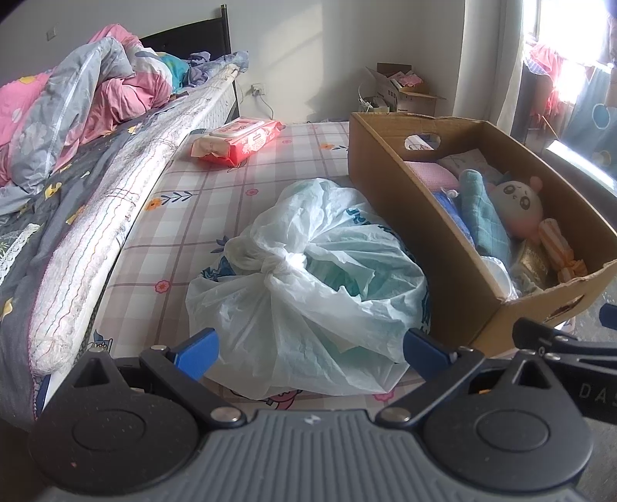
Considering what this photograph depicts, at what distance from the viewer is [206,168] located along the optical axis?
0.536 meters

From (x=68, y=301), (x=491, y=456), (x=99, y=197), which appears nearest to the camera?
(x=491, y=456)

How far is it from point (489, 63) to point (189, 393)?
6.432 ft

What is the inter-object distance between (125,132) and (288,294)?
0.811 metres

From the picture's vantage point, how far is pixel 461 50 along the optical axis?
1.125 metres

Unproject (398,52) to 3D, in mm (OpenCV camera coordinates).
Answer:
(621, -1512, 1595)

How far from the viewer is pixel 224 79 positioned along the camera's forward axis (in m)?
1.186

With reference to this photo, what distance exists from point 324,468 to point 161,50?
7.103 feet

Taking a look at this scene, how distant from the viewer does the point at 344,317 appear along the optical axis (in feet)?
0.615

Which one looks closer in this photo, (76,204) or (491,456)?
(491,456)

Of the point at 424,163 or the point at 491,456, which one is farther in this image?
the point at 424,163

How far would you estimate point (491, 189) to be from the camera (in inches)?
15.17

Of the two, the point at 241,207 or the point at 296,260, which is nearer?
the point at 296,260

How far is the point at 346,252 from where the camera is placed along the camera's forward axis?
0.223 m

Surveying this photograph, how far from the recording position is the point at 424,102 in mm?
1548

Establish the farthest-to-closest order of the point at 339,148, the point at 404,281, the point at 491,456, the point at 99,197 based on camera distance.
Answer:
the point at 339,148
the point at 99,197
the point at 404,281
the point at 491,456

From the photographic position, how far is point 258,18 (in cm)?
135.1

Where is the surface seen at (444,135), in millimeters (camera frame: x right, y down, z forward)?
(246, -238, 459)

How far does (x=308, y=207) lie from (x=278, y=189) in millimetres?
241

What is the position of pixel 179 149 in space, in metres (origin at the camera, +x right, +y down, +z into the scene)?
(-0.318, -0.273, 0.600)

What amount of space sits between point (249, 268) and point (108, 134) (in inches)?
40.59

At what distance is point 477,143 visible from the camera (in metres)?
0.472

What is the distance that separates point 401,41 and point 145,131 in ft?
6.040
